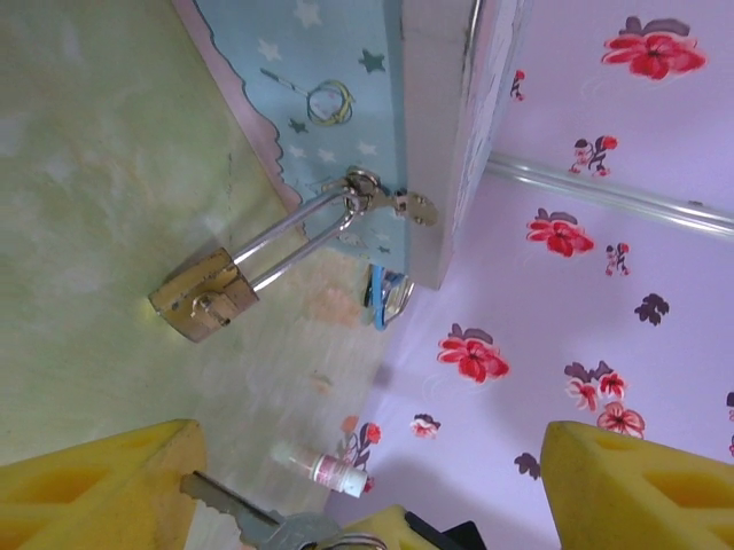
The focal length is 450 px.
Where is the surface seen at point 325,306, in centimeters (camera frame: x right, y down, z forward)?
(-2.9, 2.2, 31.3)

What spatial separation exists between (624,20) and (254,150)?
0.59 m

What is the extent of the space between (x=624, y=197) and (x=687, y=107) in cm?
20.7

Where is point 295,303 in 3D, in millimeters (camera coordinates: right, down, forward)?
(-40, 16, 253)

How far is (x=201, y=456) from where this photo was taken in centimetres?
9.3

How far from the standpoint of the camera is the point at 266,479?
1.015ft

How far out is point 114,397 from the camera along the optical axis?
0.13 metres

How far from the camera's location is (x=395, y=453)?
2.309 ft

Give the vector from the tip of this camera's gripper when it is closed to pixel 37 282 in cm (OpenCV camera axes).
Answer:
(-7.3, -2.8, 0.2)

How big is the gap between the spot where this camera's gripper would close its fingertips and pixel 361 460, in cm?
66.2

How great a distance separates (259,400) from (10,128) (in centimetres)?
19.3

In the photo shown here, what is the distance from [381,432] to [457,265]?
317 millimetres

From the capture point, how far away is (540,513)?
0.66m

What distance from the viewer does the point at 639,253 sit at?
786mm

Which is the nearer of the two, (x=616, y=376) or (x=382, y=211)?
(x=382, y=211)

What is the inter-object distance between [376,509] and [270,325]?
0.56 m

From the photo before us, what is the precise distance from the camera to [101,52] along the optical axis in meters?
0.09

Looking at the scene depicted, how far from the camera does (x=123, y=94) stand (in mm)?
103

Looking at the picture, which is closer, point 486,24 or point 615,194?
point 486,24

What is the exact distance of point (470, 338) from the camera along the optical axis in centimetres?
76.0

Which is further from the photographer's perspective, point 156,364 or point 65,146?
point 156,364

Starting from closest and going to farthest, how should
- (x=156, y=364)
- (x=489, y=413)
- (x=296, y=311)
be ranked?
(x=156, y=364) → (x=296, y=311) → (x=489, y=413)

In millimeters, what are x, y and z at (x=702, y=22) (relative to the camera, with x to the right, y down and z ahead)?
(390, -293, 520)

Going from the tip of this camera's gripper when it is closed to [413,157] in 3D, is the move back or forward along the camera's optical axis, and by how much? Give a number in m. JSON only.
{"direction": "forward", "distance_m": 0.028}

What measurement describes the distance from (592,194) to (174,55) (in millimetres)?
847

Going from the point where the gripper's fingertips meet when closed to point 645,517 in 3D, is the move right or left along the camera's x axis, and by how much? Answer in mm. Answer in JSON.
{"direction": "right", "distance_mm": 37}

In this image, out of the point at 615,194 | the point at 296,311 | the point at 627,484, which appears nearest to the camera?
the point at 627,484
